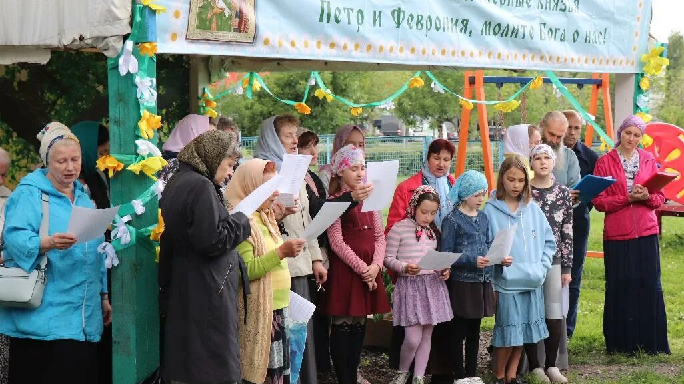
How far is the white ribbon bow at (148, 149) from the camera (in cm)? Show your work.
Edge pixels: (136, 150), (160, 150)
Physical span ≈ 12.3 cm
Span in pixels = 160 - 136 = 24 px
Focal length ≈ 950 px
Depth = focal length × physical span / span in pixels = 950 × 12.3 / 24 = 486.9 cm
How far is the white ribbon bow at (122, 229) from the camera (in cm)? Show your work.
Edge pixels: (125, 215), (125, 244)
Physical span ≈ 15.3 cm
Span in pixels = 244 - 215 = 29 px
Depth = focal length × physical span / span in pixels = 950 × 15.3 / 29 = 501.2 cm
